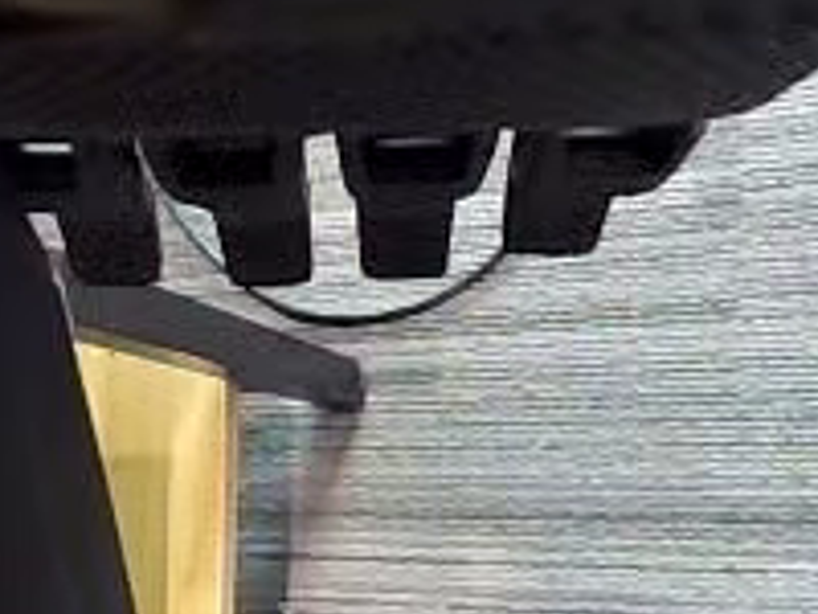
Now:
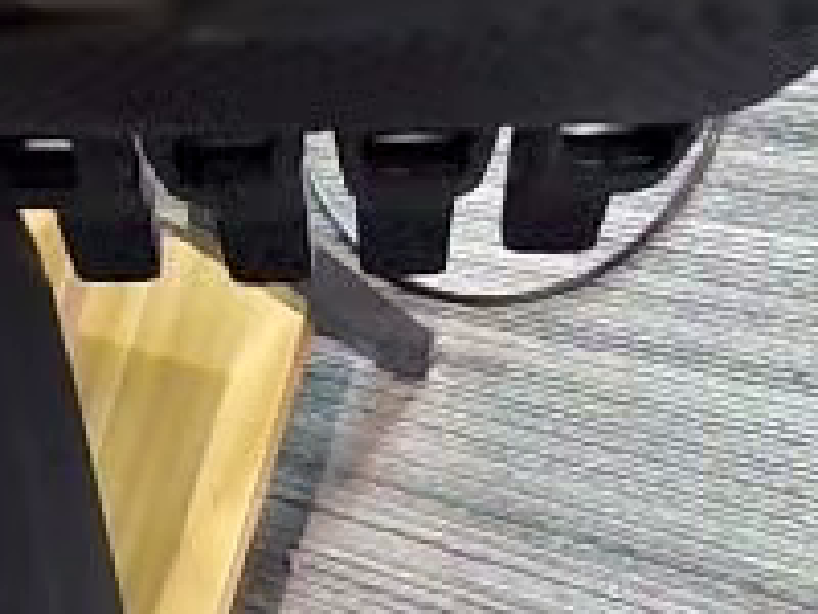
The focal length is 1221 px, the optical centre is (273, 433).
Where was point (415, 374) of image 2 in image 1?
[352, 403]
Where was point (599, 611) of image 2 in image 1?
[589, 582]
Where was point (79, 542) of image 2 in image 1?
on the gripper
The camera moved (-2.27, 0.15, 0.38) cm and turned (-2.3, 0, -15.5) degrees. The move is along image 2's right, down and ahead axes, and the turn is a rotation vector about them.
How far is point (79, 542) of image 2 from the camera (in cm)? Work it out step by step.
Match in image 1: it moves with the camera, so can't triangulate
Depth ~ 6.5 cm
